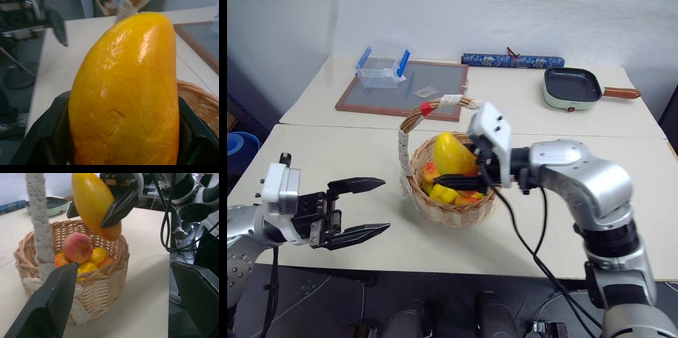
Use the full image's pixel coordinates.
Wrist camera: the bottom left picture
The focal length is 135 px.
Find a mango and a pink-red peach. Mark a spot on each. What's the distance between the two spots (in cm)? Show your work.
Mango: at (94, 202), depth ≈ 15.4 cm
Pink-red peach: at (77, 247), depth ≈ 25.8 cm
Gap across the image ≈ 6.1 cm
Depth gap = 25.8 - 15.4 = 10.4 cm
Straight-line distance = √(gap across the image² + depth gap²) = √(6.1² + 10.4²) = 12.1 cm
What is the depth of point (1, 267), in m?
0.326
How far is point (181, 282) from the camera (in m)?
0.087
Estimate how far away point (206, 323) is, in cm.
6.6
